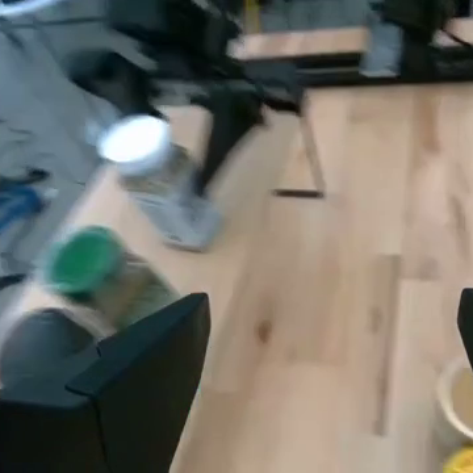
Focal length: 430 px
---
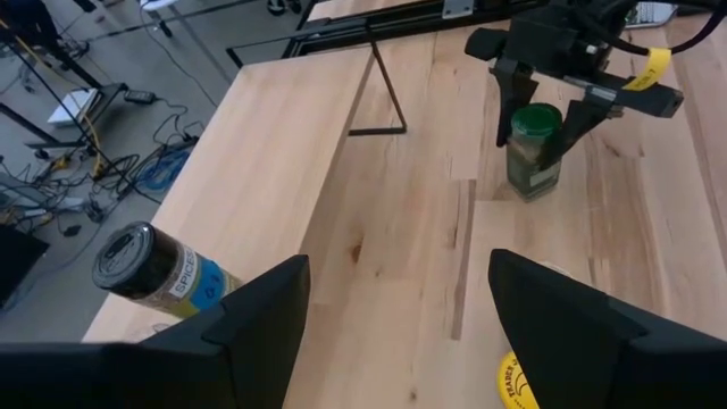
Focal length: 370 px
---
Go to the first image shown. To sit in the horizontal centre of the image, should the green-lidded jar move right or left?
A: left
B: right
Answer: B
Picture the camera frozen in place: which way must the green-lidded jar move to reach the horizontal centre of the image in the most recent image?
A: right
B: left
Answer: B
